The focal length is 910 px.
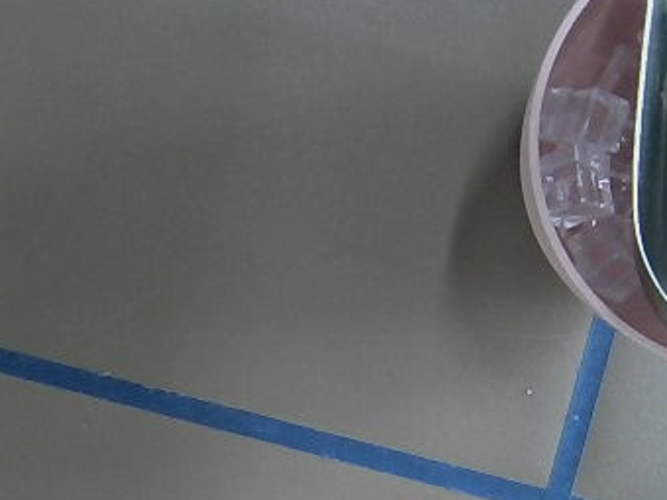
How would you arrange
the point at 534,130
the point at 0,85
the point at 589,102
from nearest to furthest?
the point at 534,130, the point at 589,102, the point at 0,85

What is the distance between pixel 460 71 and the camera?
37.1cm

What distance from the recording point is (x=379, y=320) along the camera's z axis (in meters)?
0.363

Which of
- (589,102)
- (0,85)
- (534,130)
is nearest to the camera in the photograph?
(534,130)

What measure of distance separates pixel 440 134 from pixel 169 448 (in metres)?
0.165

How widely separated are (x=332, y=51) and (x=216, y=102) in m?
0.050

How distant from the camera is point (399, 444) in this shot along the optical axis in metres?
0.361

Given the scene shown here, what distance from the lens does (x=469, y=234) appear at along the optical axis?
14.49 inches

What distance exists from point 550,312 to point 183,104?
16.8 cm

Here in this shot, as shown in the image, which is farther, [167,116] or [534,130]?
[167,116]

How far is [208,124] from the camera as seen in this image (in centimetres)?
36.1

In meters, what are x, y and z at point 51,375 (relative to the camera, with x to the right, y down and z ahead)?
(-0.111, 0.050, 0.351)

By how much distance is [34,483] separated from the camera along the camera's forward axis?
348 millimetres

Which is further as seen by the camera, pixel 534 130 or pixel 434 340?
pixel 434 340

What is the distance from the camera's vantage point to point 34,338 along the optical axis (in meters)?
0.351

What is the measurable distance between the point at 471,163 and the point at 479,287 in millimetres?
49

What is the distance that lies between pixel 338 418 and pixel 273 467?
0.032 metres

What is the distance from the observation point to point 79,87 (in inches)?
14.08

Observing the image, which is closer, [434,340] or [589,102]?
[589,102]

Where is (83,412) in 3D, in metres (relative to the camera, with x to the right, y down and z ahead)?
(-0.099, 0.064, 0.351)

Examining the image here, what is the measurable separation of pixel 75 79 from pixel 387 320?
15.6 cm

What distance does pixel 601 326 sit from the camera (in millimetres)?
371

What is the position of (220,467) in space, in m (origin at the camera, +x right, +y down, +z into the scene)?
(-0.045, 0.087, 0.354)
